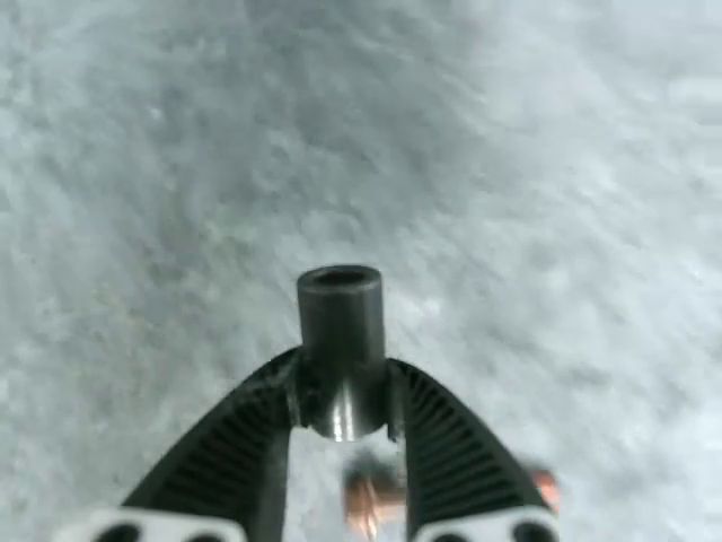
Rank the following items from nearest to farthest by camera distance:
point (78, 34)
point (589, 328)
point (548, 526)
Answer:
point (548, 526) → point (78, 34) → point (589, 328)

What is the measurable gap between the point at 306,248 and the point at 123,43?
81mm

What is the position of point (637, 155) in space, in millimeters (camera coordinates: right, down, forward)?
(87, -38, 168)

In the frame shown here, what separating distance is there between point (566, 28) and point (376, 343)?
4.78 inches

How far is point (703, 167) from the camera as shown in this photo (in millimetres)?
171

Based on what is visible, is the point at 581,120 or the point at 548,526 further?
the point at 581,120

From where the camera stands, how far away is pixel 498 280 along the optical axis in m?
0.170

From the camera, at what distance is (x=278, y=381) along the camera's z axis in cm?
10.8

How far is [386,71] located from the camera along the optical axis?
0.520ft

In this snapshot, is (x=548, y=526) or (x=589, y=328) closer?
(x=548, y=526)

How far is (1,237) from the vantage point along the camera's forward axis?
0.507ft

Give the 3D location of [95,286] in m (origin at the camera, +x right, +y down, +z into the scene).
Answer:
(-0.088, 0.005, 0.162)

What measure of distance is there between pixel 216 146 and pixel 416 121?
6.3cm

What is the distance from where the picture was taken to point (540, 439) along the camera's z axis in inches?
7.02

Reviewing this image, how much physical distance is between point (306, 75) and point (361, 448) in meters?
0.123

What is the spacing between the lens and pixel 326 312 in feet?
0.342

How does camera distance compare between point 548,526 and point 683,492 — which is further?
point 683,492

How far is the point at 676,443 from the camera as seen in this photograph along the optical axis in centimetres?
18.2

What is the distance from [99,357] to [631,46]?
7.79 inches

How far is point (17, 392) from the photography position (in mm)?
164

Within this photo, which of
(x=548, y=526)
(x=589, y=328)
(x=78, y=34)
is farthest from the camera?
(x=589, y=328)

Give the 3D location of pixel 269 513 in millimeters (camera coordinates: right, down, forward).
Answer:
(-18, 41, 86)

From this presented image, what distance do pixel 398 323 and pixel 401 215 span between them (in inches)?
1.42
